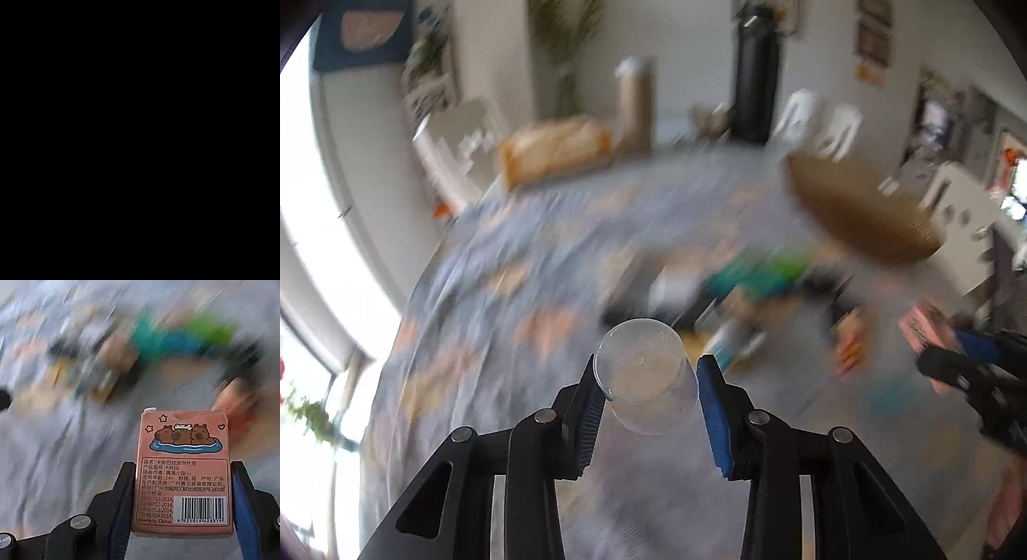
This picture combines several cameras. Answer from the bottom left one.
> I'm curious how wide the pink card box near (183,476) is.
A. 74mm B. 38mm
B. 38mm
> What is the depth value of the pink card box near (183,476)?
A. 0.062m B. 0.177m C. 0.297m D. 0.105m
D. 0.105m
